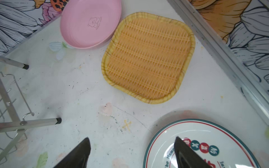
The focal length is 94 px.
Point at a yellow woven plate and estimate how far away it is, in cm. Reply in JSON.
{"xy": [148, 58], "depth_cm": 22.9}
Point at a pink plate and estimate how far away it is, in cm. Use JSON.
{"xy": [90, 24], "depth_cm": 29.9}
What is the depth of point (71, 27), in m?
0.303
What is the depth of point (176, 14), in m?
0.253
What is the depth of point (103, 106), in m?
0.250
